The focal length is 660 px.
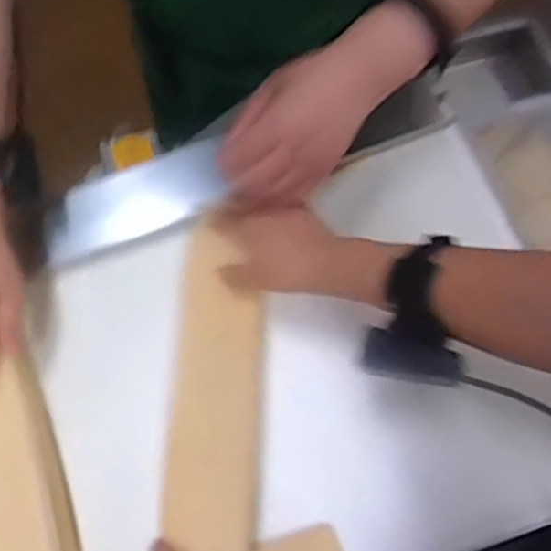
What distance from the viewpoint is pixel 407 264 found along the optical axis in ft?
1.541

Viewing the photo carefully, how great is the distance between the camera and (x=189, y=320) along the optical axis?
1.975ft

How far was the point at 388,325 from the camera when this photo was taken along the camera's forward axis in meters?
0.488

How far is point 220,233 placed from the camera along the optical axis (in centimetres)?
60.3

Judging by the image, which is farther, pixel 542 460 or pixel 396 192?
pixel 396 192

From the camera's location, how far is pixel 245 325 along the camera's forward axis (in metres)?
0.599

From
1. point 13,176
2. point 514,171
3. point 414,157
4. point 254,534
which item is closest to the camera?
point 254,534

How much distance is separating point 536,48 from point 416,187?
4.460ft

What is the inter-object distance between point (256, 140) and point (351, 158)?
0.232m

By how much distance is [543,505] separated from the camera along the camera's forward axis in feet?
1.899

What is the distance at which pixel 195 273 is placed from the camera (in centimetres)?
60.0

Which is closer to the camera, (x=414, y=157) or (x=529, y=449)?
(x=529, y=449)

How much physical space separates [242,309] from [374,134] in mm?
237

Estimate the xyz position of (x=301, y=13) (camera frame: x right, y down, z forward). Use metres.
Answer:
(0.021, -0.222, 0.569)

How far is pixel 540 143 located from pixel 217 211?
2.314 ft

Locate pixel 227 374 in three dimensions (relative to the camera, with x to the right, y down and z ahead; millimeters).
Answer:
(-45, 90, 596)

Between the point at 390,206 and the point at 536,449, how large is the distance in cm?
27.1

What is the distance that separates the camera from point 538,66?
1.857 m

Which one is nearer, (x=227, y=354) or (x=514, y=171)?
(x=227, y=354)

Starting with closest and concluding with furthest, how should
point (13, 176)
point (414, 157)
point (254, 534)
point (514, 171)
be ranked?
point (254, 534)
point (13, 176)
point (414, 157)
point (514, 171)

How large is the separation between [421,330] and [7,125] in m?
0.401

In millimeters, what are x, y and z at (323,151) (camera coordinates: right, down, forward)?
(33, -90, 486)

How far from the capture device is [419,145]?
69.7 centimetres
